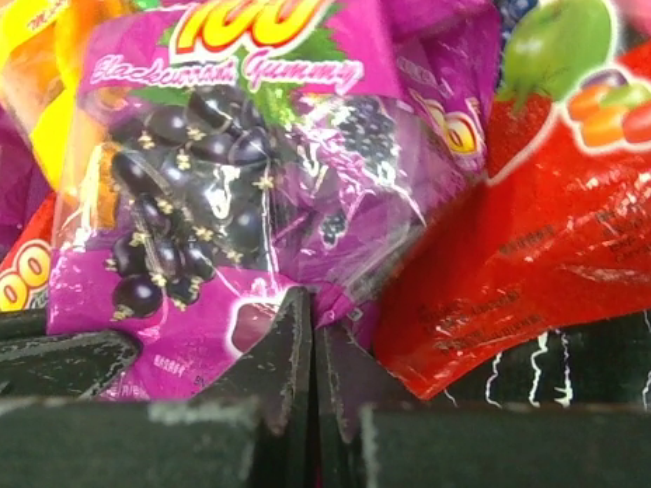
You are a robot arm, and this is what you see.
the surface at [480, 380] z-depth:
21.3 centimeters.
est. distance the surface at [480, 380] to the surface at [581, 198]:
9.5 centimeters.
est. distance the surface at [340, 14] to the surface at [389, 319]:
9.5 centimeters.
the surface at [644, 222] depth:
13.9 centimeters.
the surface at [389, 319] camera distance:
18.2 centimeters.
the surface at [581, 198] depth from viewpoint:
14.5 centimeters.
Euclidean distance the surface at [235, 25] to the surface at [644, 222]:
12.1 centimeters.
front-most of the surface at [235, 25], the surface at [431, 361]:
The surface at [235, 25].
